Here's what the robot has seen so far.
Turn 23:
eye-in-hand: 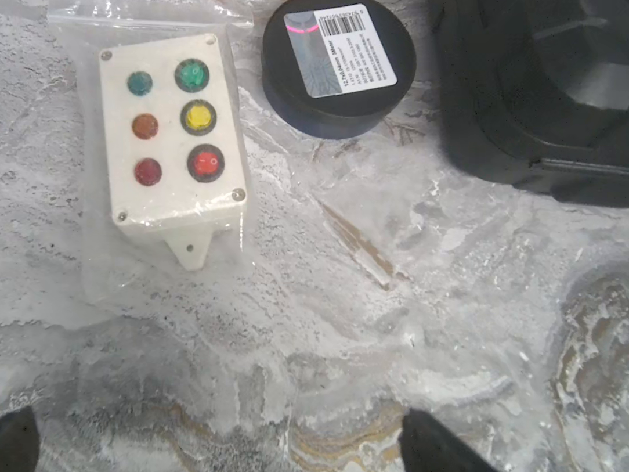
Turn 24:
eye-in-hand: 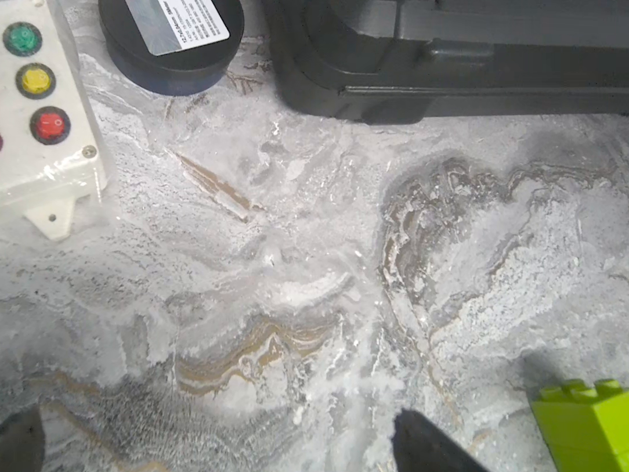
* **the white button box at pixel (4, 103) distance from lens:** 13.3 centimetres
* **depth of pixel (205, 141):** 21.0 centimetres
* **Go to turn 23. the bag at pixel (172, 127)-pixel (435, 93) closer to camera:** the bag at pixel (172, 127)
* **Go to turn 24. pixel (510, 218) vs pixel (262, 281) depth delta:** 8.4 centimetres
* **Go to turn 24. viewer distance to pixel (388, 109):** 23.5 centimetres
